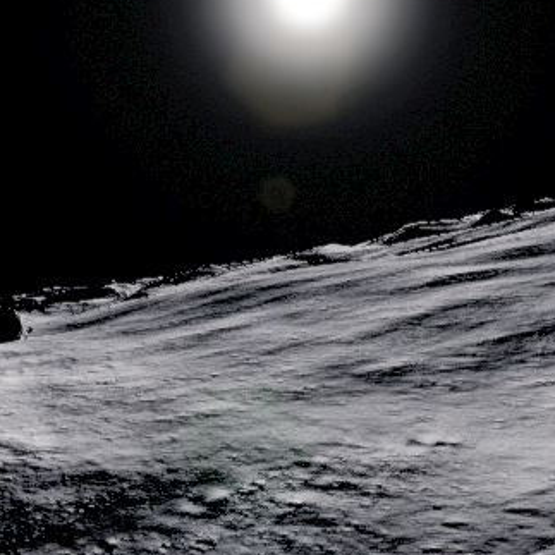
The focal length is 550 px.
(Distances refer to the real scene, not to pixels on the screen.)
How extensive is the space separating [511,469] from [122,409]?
25.0 metres

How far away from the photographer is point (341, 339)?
4814cm

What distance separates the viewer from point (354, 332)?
1963 inches

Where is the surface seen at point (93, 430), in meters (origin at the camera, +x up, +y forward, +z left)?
(-9.02, 32.68, 10.84)

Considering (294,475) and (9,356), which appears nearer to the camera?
(294,475)

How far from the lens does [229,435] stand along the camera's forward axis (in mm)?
28474

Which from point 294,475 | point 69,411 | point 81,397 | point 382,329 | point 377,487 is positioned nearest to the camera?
point 377,487

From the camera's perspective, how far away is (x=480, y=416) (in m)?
25.0

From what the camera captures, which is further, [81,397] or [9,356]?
[9,356]

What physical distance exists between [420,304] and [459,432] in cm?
3398

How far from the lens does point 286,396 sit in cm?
3373

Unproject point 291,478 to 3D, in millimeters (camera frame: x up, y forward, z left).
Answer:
(-8048, 22430, -530)

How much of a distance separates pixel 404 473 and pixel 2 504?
17.0 meters

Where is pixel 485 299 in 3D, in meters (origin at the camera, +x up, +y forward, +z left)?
(-2.16, 52.69, -19.70)

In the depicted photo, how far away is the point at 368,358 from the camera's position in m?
39.7

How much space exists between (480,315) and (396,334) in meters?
7.26

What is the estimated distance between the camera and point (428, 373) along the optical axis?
1320 inches

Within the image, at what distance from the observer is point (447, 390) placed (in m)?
29.7

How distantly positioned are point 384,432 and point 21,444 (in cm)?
2022

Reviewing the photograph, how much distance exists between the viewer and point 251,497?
21.4 metres

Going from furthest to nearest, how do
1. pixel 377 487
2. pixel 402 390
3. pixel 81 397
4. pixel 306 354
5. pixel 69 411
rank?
pixel 306 354, pixel 81 397, pixel 69 411, pixel 402 390, pixel 377 487

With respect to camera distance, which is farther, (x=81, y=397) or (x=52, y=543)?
(x=81, y=397)

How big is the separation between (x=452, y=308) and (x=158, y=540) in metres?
38.4
